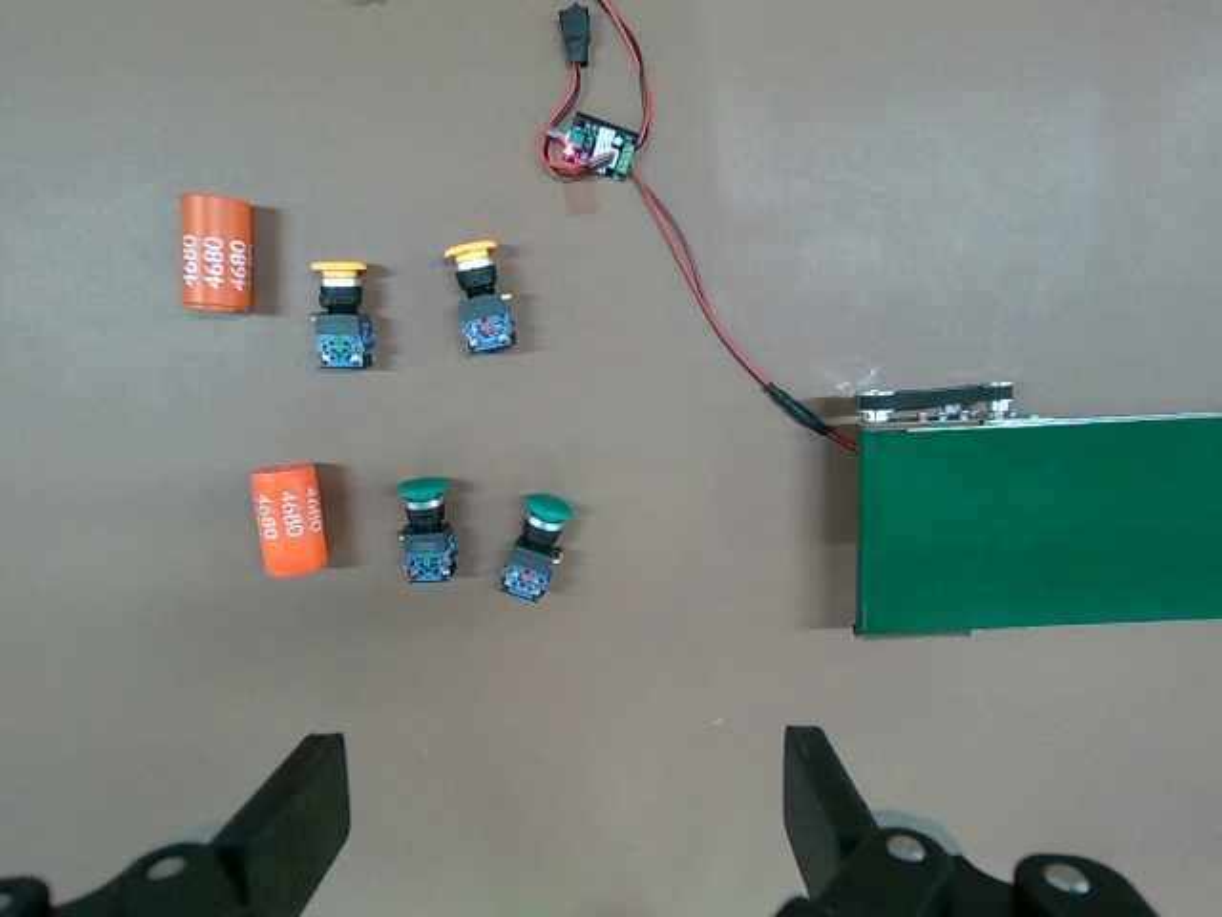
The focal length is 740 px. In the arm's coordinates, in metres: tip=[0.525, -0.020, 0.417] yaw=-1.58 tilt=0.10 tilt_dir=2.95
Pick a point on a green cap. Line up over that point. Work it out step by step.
Green cap: at (545, 507)
Spot straight below the gripper: (614, 444)
Gap right in the image ≈ -0.053 m
Gap up in the image ≈ -0.042 m
Image right, in the arm's axes = (cos(yaw), sin(yaw)) = (cos(-1.58), sin(-1.58)) = (-0.009, -1.000)
Image up, in the arm's axes = (-sin(yaw), cos(yaw)) = (1.000, -0.009)
Move = gap right × image right + gap up × image up = -0.053 × (-0.009, -1.000) + (-0.042) × (1.000, -0.009) = (-0.042, 0.053) m
New position = tip + move = (0.525, -0.020) + (-0.042, 0.053) = (0.483, 0.033) m
Distance to move = √((-0.042)² + 0.053²) = 0.068 m
Lined up to begin with (within 0.02 m)? 0.068 ≥ 0.02, so no
